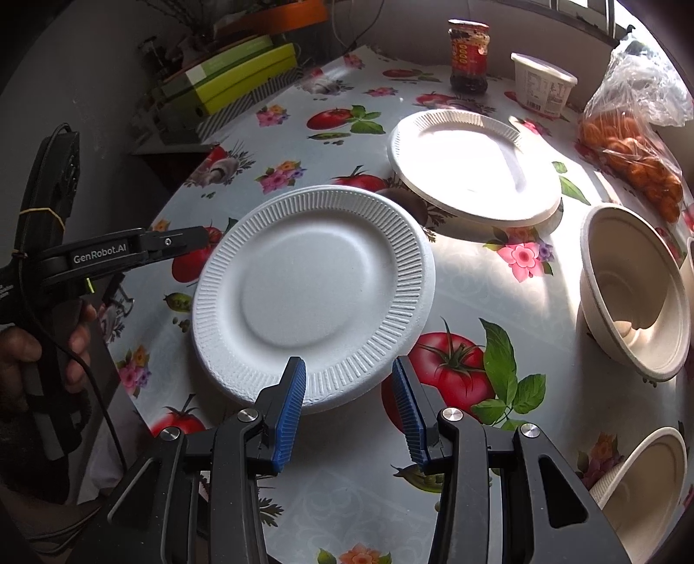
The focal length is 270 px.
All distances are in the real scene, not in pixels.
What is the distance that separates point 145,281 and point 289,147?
9.33 inches

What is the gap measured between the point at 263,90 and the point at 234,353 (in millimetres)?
564

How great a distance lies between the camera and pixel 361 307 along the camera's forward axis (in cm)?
16.3

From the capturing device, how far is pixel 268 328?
0.172 m

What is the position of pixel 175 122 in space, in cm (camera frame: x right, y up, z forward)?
(-39.7, 40.0, 42.7)

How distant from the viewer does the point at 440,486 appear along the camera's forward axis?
11.4 centimetres

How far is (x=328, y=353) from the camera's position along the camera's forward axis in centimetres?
15.3

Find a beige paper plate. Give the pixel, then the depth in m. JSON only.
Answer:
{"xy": [473, 169], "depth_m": 0.218}

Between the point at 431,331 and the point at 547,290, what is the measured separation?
0.315 ft

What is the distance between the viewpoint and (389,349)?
136 millimetres

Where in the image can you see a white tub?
(542, 85)

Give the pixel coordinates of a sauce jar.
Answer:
[469,57]

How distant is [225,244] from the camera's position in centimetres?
20.1

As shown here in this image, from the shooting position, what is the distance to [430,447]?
0.223 feet

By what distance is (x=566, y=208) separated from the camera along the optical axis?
0.179 metres

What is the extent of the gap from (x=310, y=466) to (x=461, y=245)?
18.0 centimetres

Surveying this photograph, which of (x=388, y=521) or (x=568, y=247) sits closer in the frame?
(x=388, y=521)

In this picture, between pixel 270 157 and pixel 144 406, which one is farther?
pixel 270 157

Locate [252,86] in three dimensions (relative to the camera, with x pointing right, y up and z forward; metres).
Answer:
(-0.197, 0.438, 0.408)
